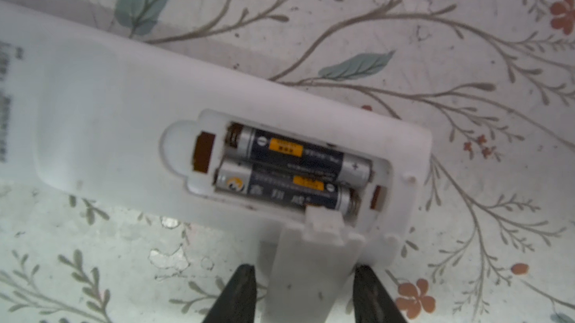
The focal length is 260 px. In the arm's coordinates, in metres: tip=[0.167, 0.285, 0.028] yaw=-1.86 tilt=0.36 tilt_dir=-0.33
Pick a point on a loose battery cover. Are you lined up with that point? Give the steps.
Loose battery cover: pixel (306, 292)
Going straight down, the gripper lands at: (302, 281)
Error right in the picture ≈ 0.001 m
Error up in the picture ≈ -0.001 m
Picture right, in the arm's axes = (cos(yaw), sin(yaw)) = (cos(-1.86), sin(-1.86)) = (-0.285, -0.958)
Picture up, in the arm's axes = (-sin(yaw), cos(yaw)) = (0.958, -0.285)
Move = error right × picture right + error up × picture up = 0.001 × (-0.285, -0.958) + (-0.001) × (0.958, -0.285) = (-0.001, -0.001) m
Goal = tip + move = (0.167, 0.285) + (-0.001, -0.001) = (0.166, 0.284) m
Distance to move = √((-0.001)² + (-0.001)²) = 0.001 m
Lined up (within 0.02 m)? 0.001 < 0.02, so yes
